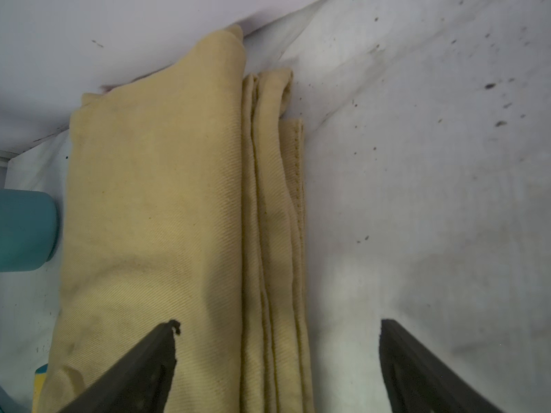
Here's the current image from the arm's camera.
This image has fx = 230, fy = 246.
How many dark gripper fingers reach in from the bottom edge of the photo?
Two

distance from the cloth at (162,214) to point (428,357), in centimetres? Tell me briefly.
I'd say 15.0 cm.

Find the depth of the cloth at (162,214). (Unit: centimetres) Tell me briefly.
Approximately 15.1 cm.

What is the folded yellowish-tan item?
A piece of folded cloth

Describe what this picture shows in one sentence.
A folded yellowish-tan cloth lies on a pale marbled surface, with two dark gripper fingers at the bottom edge and part of a teal object at the left.

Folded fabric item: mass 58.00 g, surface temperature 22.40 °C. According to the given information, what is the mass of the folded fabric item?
The mass of the folded fabric item is 58.00 g.

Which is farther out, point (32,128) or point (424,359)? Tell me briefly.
Point (32,128) is the more distant one.

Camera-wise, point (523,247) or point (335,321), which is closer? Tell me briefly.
Looks like point (523,247).

